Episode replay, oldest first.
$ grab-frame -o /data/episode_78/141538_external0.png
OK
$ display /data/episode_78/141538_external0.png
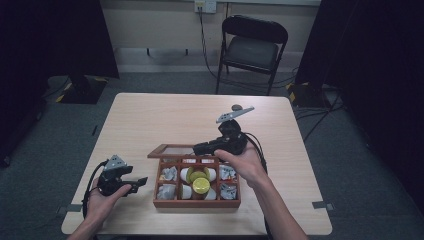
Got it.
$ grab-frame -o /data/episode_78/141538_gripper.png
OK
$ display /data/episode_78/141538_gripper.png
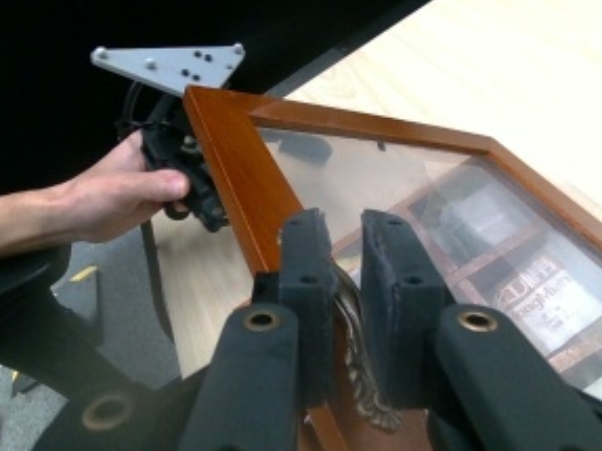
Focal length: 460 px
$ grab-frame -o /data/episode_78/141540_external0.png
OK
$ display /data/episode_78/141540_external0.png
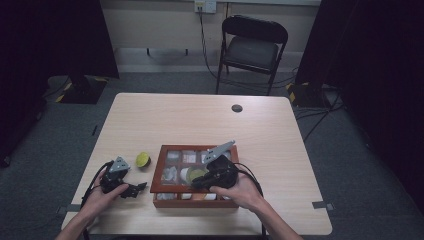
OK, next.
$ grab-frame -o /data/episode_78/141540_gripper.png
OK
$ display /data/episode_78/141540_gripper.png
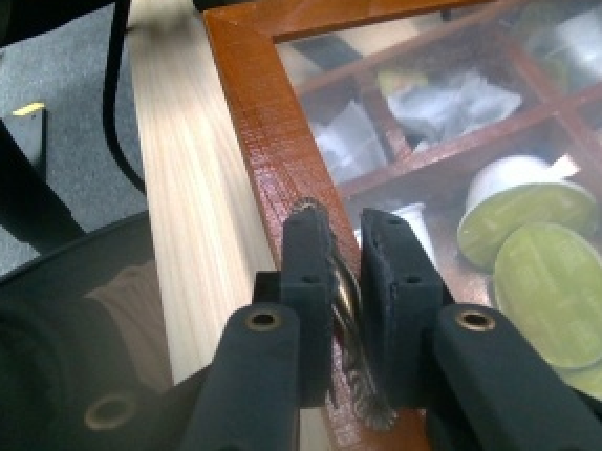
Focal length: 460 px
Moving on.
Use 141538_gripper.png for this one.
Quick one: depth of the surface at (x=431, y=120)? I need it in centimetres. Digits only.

40.6

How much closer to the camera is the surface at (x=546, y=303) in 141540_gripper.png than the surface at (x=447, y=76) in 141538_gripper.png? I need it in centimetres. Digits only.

27.9

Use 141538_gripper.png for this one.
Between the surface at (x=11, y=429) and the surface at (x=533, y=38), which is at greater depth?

surface at (x=11, y=429)

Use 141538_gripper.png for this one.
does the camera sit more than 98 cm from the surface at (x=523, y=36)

nope

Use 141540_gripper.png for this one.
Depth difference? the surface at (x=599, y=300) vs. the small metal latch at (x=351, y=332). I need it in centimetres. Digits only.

3.7

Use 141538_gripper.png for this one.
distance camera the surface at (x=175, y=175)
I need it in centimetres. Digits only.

30.8

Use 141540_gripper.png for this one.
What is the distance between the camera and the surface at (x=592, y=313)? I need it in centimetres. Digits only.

14.3

